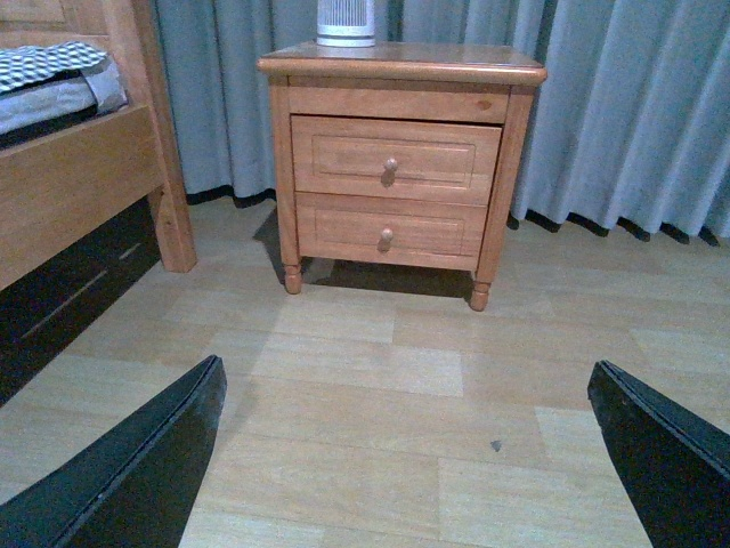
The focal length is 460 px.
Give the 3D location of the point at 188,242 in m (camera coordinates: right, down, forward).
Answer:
(-0.410, -0.089, 1.059)

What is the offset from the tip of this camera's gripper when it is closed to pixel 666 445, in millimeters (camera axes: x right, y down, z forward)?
(44, 7, -23)

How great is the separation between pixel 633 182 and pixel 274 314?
0.992 meters

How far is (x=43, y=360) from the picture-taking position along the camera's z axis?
0.794 meters

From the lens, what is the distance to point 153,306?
3.193 ft

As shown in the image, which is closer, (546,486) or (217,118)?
(546,486)

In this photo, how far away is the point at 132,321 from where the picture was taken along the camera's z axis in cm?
92.1

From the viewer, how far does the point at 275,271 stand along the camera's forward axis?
1.105m

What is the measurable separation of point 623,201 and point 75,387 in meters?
1.345

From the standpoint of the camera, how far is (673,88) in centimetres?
106.2

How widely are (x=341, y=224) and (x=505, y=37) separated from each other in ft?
1.870

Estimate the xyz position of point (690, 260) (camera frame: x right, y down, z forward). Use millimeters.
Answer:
(875, -53, 1210)

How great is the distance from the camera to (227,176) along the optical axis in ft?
4.403

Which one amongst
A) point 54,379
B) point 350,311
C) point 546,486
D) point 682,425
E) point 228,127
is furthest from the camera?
point 228,127

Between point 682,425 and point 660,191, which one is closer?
point 682,425

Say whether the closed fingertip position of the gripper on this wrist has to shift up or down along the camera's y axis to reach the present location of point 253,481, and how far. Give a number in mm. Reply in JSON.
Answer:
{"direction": "down", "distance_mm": 253}

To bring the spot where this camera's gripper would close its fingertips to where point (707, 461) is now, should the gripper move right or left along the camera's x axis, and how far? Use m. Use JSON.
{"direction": "right", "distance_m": 0.045}

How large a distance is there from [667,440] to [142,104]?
984mm

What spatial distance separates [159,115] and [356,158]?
40.2 centimetres

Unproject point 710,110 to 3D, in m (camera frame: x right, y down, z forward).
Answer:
(0.798, -0.393, 1.042)

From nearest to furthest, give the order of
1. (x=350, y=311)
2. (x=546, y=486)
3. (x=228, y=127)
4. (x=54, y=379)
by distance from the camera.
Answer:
(x=546, y=486) → (x=54, y=379) → (x=350, y=311) → (x=228, y=127)

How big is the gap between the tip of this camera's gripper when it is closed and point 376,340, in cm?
79.7

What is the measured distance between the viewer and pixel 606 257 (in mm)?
1208

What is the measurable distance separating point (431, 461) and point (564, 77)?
36.20 inches

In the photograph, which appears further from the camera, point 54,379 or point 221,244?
point 221,244

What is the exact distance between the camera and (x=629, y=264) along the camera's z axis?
3.876ft

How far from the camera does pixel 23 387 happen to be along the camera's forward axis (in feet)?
2.445
